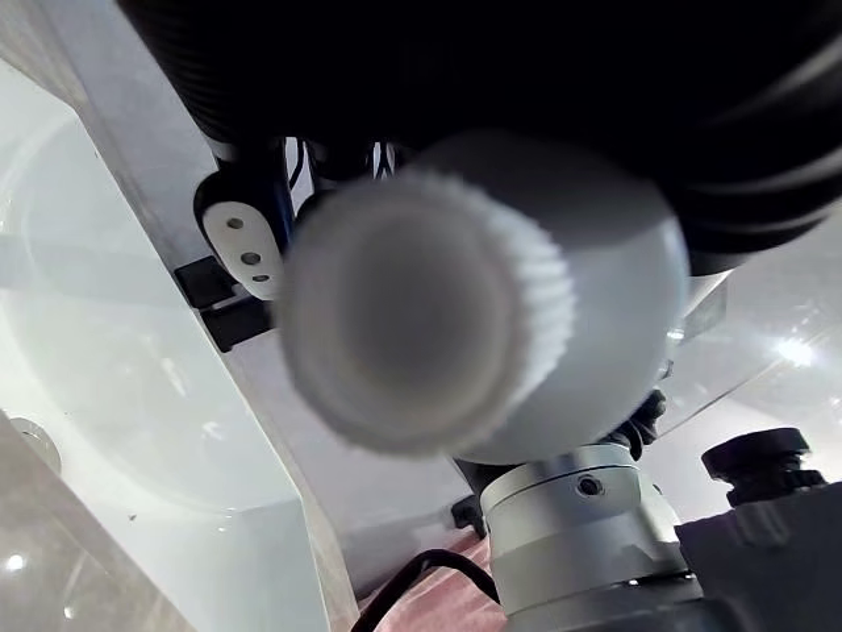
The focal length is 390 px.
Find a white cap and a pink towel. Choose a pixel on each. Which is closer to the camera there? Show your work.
White cap: at (425, 310), depth ≈ 6.6 cm
Pink towel: at (442, 605), depth ≈ 69.7 cm
Compare the depths: 6.6 < 69.7
Closer: white cap
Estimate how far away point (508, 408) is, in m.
0.071
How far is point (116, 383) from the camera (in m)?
0.334
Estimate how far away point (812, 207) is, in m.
0.063
